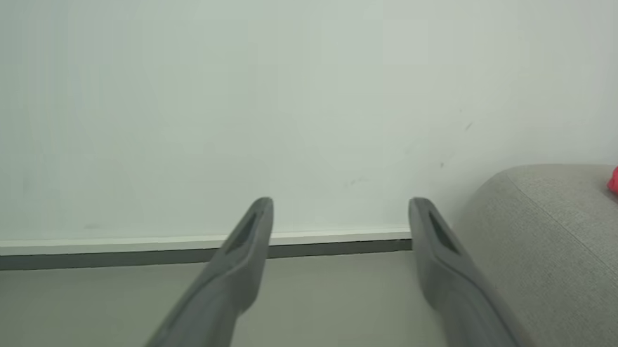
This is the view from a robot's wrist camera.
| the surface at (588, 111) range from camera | 71 cm |
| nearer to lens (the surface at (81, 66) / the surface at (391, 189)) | The surface at (81, 66) |
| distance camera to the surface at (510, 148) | 73 cm |
